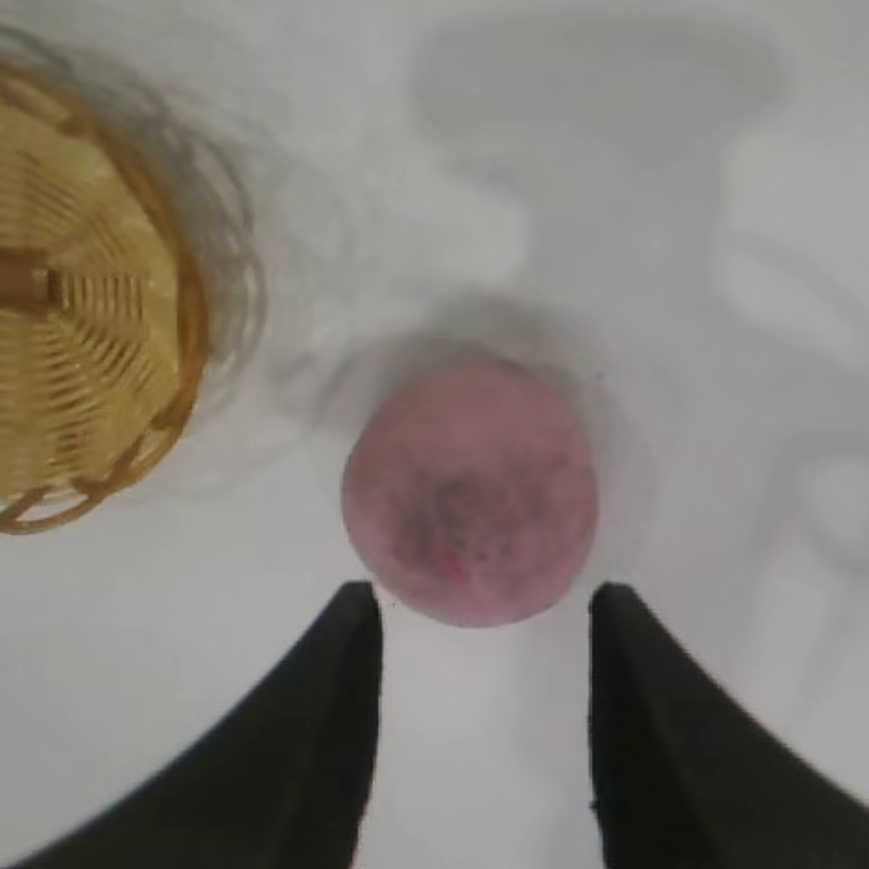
### Which side of the image would the peach move toward on its way to the basket at x=23, y=296, the left or the right?
left

### Using the basket at x=23, y=296 as the anchor, which vertical direction in the image is the peach? Answer up or down.
down

### Is the peach more than 13cm wide? (Y/N)
N

